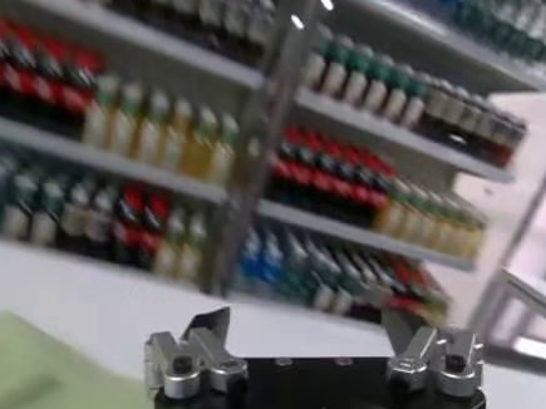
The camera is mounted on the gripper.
Question: How far does the camera sit from the spot at pixel [491, 247]?
A. 118 centimetres
B. 58 centimetres
C. 168 centimetres
D. 83 centimetres
Answer: C.

Question: Report the depth value at the spot at pixel [451, 139].
A. 146 centimetres
B. 53 centimetres
C. 88 centimetres
Answer: A.

Question: Is the spot at pixel [29, 142] or is the spot at pixel [448, 106] the farther one from the camera?
A. the spot at pixel [29, 142]
B. the spot at pixel [448, 106]
Answer: B.

Question: Is it the case that the spot at pixel [202, 83] is closer to the camera than the spot at pixel [311, 39]?
A. Yes
B. No
Answer: B.

Question: Length of the straight line joining the spot at pixel [492, 93] and the spot at pixel [451, 139]?
A. 44 centimetres
B. 15 centimetres
C. 26 centimetres
Answer: A.

Question: At what distance from the camera does the spot at pixel [492, 93] appear?
A. 171 centimetres
B. 81 centimetres
C. 38 centimetres
Answer: A.

